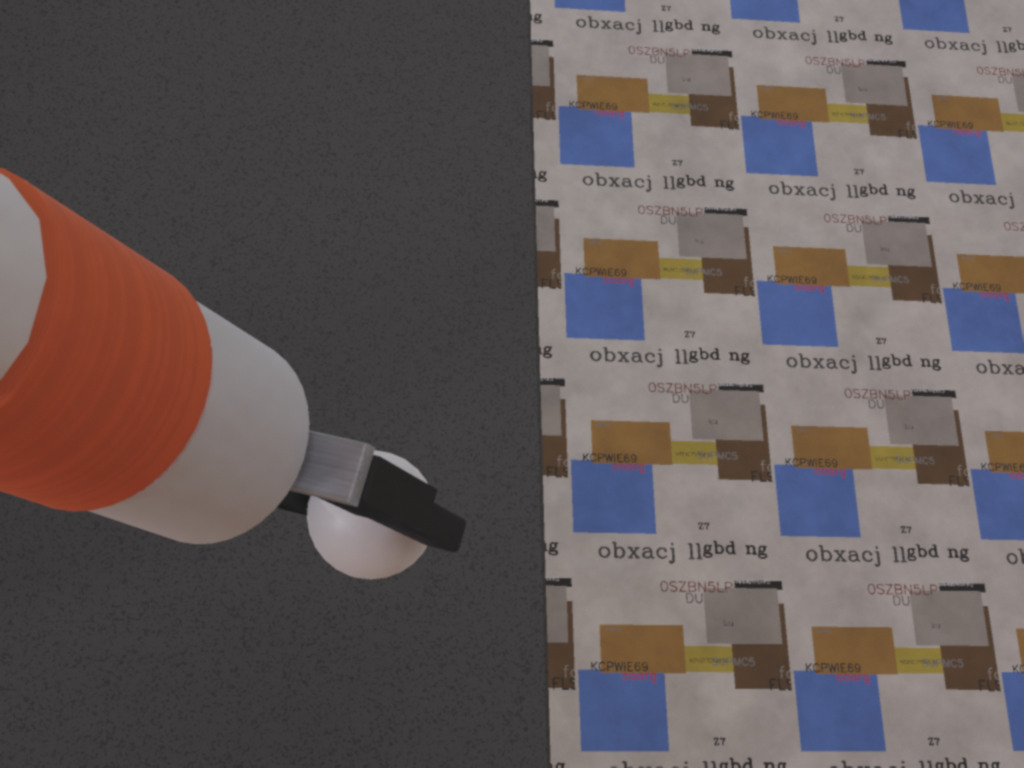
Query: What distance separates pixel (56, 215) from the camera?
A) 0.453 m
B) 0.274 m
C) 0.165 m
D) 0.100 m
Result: B) 0.274 m
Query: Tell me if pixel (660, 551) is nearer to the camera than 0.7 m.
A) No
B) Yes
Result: A) No
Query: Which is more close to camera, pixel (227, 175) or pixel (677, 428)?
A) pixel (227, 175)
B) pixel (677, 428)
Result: A) pixel (227, 175)
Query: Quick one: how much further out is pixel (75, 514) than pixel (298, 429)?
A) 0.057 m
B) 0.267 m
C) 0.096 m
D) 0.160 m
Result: B) 0.267 m
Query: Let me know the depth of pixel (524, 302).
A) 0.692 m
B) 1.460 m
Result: A) 0.692 m
